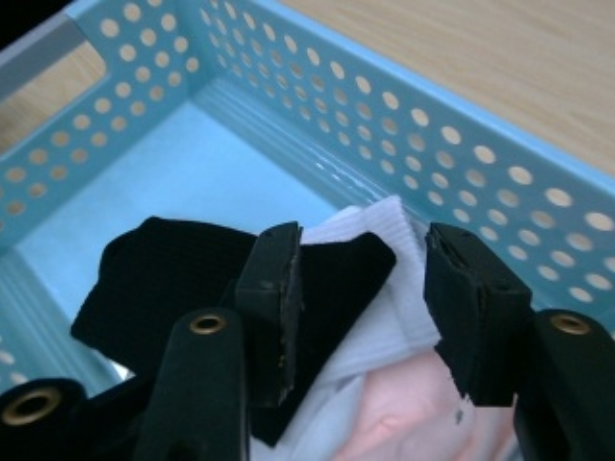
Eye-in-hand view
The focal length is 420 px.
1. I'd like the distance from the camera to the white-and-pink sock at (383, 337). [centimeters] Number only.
17.3
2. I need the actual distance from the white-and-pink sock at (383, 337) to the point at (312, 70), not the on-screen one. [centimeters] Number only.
12.7
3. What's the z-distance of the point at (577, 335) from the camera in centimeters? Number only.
6.4
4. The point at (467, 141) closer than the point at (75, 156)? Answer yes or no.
Yes
